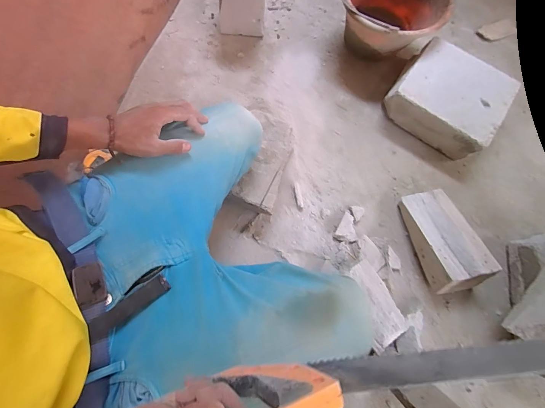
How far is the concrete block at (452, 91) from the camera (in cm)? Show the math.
Opposite edges: (399, 76), (496, 134)
Real span ≈ 27.5 cm
Apparent span = √((496 - 399)² + (134 - 76)²) = 113 px
Focal length ≈ 300 px
Distance = focal length × real span / apparent span = 300 × 27.5 / 113 = 73.0 cm
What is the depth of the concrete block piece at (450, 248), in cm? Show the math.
Opposite edges: (415, 193), (470, 288)
Real span ≈ 23.9 cm
Apparent span = √((470 - 415)² + (288 - 193)²) = 110 px
Distance = focal length × real span / apparent span = 300 × 23.9 / 110 = 65.2 cm
